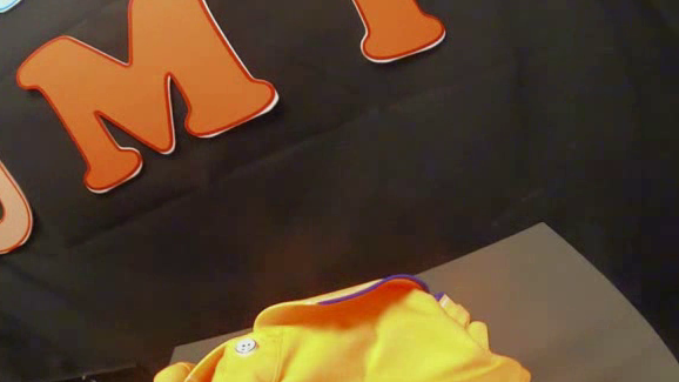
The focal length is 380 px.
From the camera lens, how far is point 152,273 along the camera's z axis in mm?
651

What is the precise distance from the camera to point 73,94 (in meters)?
0.499

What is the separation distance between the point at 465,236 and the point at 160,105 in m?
0.596

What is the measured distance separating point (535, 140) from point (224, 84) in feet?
1.820

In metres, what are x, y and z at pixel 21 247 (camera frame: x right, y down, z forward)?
(-0.647, 0.116, 0.589)

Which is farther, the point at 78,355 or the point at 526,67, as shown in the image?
the point at 78,355

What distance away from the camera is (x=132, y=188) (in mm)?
583

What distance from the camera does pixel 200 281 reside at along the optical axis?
67.3 cm

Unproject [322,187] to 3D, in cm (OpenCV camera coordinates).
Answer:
(-2.7, -0.7, 63.7)

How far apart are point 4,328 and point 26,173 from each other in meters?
0.571

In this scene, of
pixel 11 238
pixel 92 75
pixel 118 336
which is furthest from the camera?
pixel 118 336

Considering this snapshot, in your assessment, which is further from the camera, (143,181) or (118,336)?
(118,336)

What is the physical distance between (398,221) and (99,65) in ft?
1.917

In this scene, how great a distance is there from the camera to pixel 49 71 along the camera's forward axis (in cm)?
47.6

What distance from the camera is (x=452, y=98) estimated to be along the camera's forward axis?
611mm

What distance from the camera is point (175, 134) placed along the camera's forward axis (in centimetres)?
56.3

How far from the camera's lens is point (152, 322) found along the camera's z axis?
27.58 inches
